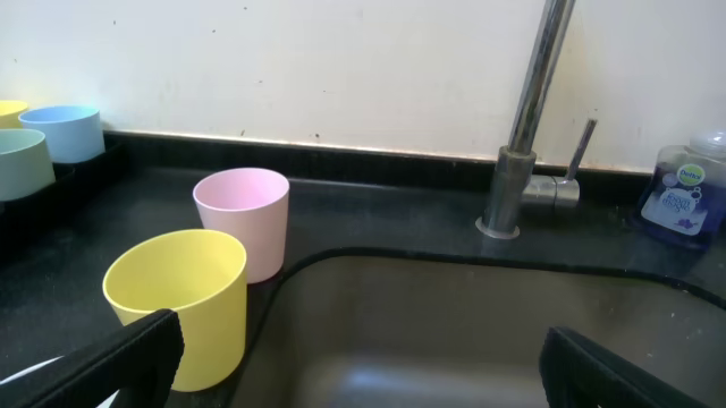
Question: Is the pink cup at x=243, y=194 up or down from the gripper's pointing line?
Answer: down

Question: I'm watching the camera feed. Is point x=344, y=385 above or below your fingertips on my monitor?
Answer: below

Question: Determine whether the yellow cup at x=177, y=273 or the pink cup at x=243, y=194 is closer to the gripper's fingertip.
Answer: the yellow cup

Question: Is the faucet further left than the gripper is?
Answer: no

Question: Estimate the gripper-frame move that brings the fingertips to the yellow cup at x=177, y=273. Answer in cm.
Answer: 12.8 cm to the left; 8.3 cm down; 13.0 cm forward

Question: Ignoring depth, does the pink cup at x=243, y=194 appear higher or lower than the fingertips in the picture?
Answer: higher

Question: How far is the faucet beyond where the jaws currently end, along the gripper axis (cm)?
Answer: approx. 28.0 cm

